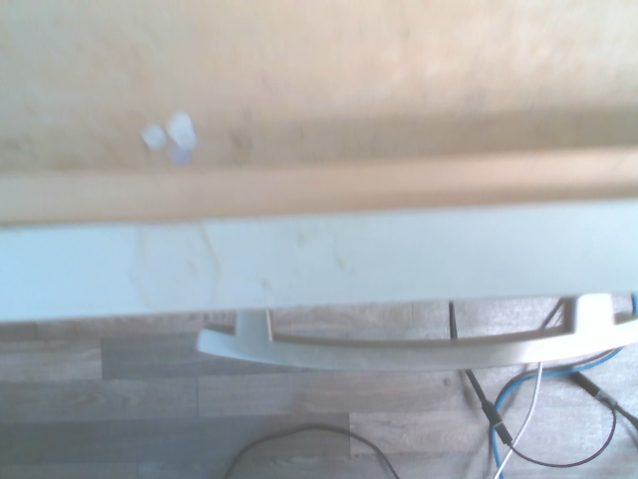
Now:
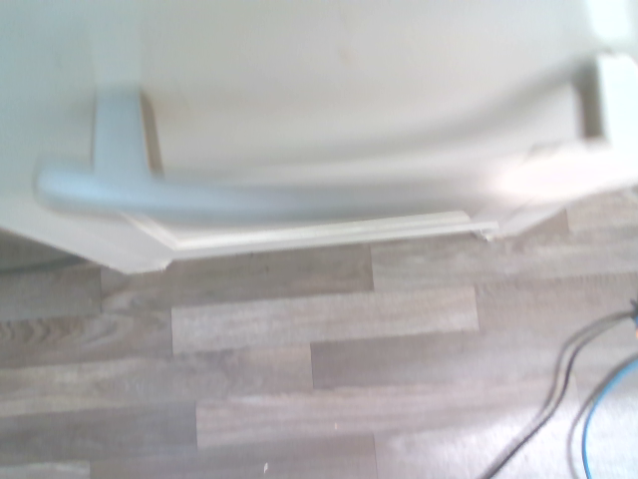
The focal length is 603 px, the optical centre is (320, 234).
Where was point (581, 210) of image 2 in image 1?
out of view
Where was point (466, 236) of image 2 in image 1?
out of view
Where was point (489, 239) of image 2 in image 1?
out of view
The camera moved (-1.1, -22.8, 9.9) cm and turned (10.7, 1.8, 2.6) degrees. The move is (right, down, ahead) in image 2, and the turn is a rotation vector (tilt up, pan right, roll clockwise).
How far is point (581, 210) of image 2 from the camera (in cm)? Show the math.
Same point in image 1: out of view, so can't triangulate
Depth: about 95.7 cm
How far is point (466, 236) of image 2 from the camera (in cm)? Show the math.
Same point in image 1: out of view, so can't triangulate
Depth: about 94.7 cm
